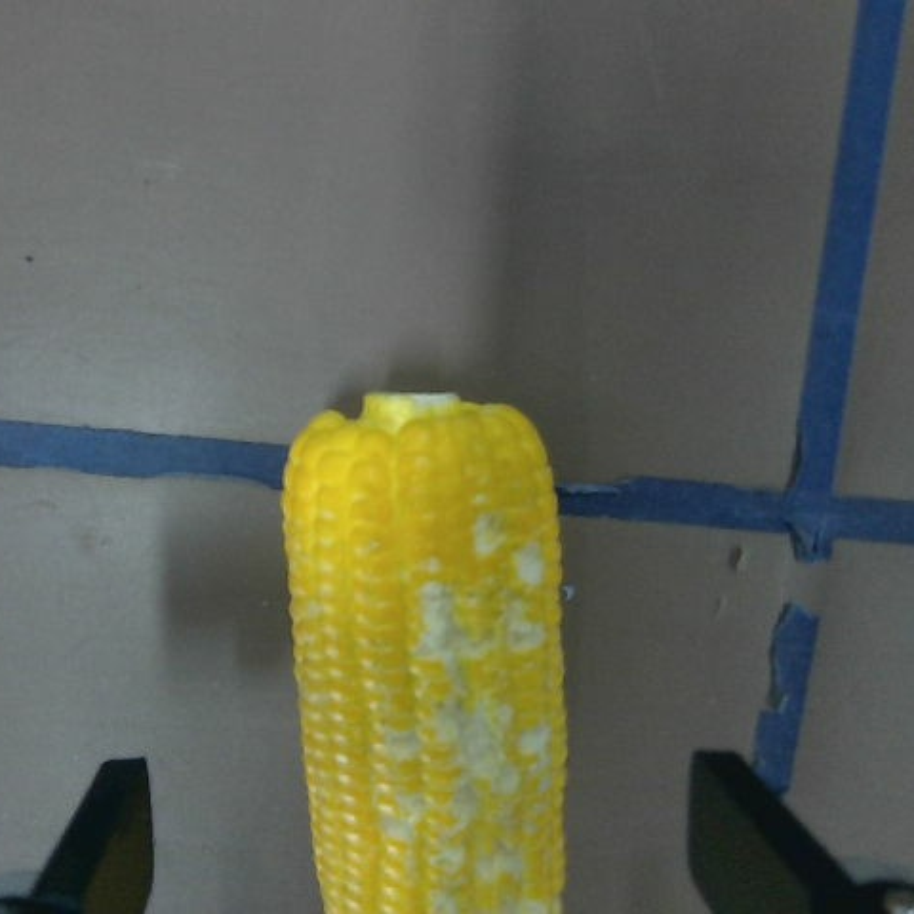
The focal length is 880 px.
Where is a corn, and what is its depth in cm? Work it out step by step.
Position in the image: (421, 528)
Edge pixels: (295, 660), (559, 650)
Apparent span = sqrt((559 - 295)^2 + (660 - 650)^2) = 264 px
Physical span ≈ 4.9 cm
Depth = focal length * physical span / apparent span = 880 * 4.9 / 264 = 16.3 cm
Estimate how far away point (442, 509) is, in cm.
14.9
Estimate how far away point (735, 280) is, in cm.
18.8
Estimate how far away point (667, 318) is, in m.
0.189
